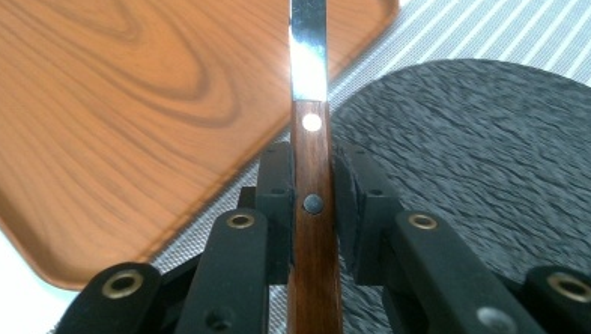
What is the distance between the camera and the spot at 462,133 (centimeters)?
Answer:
17.7
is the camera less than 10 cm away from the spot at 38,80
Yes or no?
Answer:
No.
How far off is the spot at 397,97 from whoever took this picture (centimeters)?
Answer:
17.7
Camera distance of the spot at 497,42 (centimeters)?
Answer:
22.1
